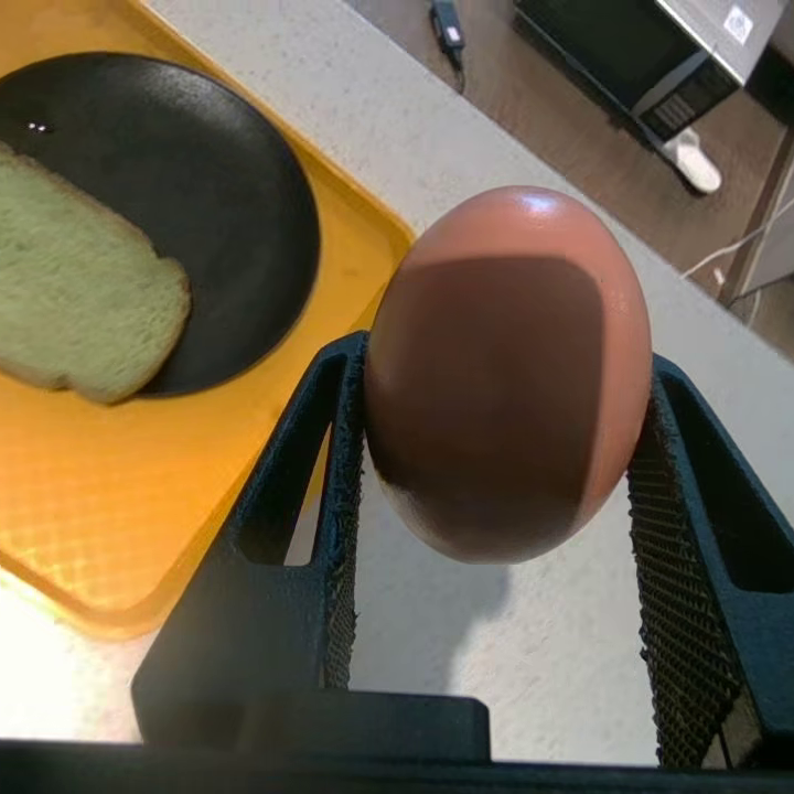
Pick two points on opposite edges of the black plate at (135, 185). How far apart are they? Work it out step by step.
Physical size ≈ 19.9 cm
Opposite edges: (22, 68), (282, 337)
Size in the image = √((282 − 22)² + (337 − 68)²) = 374 px
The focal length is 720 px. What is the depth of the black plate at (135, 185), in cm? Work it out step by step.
Depth = focal length × physical size / size in the image = 720 × 19.9 / 374 = 38.3 cm
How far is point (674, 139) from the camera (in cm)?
170.8
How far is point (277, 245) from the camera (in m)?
0.409
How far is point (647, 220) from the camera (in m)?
1.669
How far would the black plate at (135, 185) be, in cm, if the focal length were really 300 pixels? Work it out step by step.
Depth = focal length × physical size / size in the image = 300 × 19.9 / 374 = 16.0 cm
